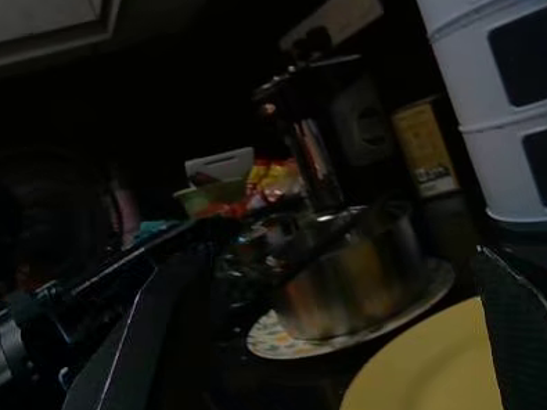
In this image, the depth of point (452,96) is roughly 23 inches.
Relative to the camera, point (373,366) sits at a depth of 14 inches.
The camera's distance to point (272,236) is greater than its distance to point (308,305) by 7 inches.
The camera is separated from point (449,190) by 33 inches.
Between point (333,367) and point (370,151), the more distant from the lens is point (370,151).
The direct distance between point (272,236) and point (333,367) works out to 9 inches.
